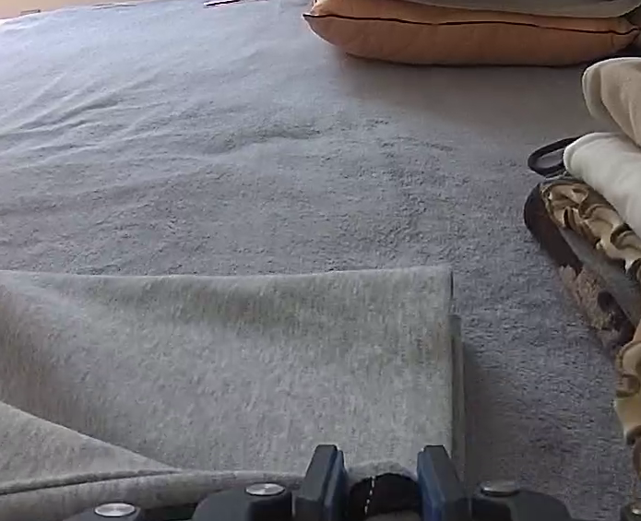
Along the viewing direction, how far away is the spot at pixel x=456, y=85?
The spot at pixel x=456, y=85 sits about 73.7 centimeters away.
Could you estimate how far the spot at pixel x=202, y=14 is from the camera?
It's about 129.1 centimeters away.
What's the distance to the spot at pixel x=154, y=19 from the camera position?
126.5 centimeters, roughly.
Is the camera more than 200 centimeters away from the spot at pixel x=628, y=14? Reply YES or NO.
NO
